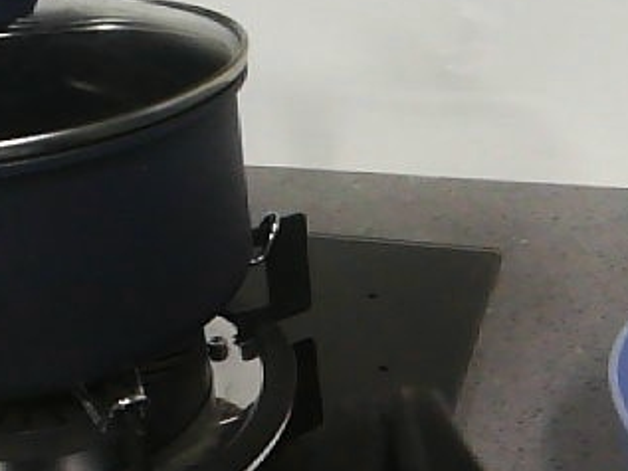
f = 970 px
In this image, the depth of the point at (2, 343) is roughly 12.0 in.
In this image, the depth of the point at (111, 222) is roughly 11.9 in.
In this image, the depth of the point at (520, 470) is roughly 14.4 in.
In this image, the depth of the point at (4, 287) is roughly 11.7 in.
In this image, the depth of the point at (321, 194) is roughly 23.7 in.
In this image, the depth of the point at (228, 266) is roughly 13.9 in.
